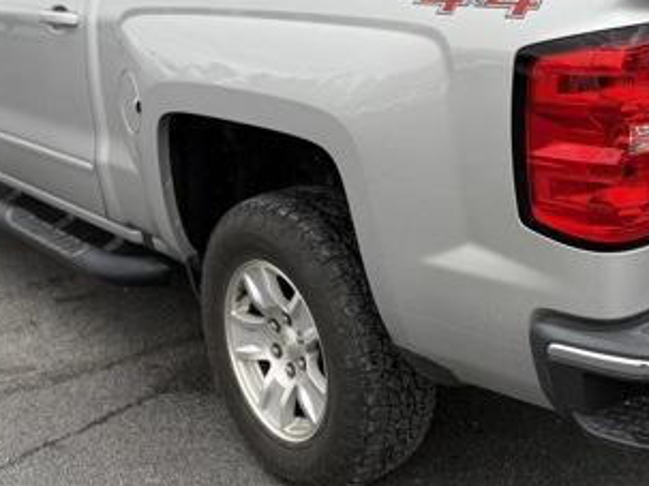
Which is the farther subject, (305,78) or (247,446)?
(247,446)

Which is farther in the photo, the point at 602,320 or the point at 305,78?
the point at 305,78

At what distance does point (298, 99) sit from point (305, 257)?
404 mm

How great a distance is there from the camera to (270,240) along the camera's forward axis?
2.79m

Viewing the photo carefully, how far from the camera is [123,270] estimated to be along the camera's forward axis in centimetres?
364

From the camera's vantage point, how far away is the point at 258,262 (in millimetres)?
2924

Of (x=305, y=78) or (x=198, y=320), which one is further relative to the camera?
(x=198, y=320)

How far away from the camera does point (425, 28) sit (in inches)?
88.4

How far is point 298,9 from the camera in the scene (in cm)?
262

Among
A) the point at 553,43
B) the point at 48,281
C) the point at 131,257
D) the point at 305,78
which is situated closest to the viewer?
the point at 553,43

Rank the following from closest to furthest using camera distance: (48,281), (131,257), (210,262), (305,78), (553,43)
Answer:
1. (553,43)
2. (305,78)
3. (210,262)
4. (131,257)
5. (48,281)

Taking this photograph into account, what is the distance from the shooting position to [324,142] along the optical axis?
254 cm

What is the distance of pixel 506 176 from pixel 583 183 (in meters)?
0.17

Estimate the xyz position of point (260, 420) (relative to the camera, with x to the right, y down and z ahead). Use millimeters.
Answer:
(-178, 505, 3096)

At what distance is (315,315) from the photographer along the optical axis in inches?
107

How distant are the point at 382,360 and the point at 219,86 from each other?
86cm

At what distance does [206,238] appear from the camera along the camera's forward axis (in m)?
3.42

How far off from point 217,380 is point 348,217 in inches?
30.9

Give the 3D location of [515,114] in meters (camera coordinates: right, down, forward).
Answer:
(0.38, -0.26, 2.06)

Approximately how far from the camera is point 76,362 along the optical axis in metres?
4.02

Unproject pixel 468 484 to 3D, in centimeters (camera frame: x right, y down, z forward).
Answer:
(41, 69, 305)

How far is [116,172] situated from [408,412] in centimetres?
133

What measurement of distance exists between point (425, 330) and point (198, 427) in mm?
1292
